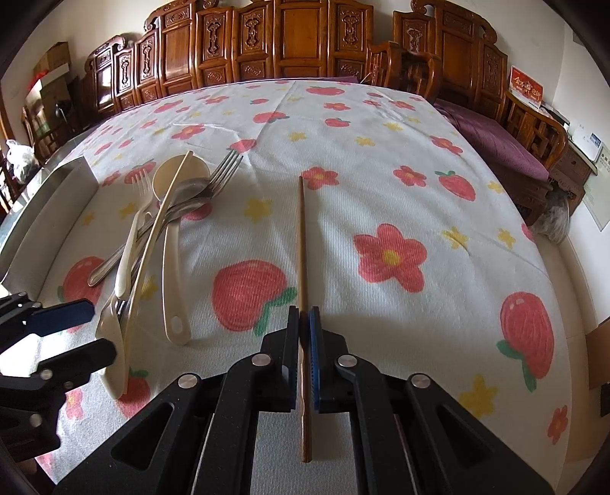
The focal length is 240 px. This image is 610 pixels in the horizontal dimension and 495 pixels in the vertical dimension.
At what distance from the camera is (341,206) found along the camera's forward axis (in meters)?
0.182

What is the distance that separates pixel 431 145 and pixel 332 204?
0.658 ft

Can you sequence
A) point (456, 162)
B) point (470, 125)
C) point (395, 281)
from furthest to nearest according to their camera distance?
point (470, 125), point (456, 162), point (395, 281)

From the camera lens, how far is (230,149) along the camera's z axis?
24.3 cm

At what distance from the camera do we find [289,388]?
0.070m

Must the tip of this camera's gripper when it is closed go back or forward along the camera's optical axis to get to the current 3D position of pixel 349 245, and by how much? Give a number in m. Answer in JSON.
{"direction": "forward", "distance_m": 0.031}

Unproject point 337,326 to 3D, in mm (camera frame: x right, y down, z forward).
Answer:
(19, 39, 127)

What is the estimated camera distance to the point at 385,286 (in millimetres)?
141

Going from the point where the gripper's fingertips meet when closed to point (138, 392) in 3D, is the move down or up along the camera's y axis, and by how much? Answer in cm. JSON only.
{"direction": "down", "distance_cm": 4.6}

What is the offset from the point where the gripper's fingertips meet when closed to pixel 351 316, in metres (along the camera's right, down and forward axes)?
(0.026, -0.002, 0.001)

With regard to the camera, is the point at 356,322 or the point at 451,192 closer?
the point at 356,322

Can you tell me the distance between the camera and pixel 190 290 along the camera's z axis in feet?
0.459

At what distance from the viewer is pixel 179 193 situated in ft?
0.546

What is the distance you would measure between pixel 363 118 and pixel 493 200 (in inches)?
8.58

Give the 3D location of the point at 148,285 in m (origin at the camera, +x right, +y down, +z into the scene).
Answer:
(-0.112, 0.020, 0.141)

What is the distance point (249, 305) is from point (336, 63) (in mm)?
1206

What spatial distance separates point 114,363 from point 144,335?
0.030m

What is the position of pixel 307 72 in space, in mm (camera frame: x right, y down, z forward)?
(16, -906, 889)

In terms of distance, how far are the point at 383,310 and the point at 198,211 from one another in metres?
0.163

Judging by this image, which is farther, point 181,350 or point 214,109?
point 214,109

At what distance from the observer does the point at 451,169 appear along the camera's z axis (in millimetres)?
227

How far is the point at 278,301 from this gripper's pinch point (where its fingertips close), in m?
0.020

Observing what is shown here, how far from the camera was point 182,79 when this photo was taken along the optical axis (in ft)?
2.990

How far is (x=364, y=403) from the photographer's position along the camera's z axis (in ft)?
0.191

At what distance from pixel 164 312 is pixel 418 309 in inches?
6.06

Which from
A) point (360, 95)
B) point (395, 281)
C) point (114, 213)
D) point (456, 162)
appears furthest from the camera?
point (360, 95)

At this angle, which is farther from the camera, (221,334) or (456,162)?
(456,162)
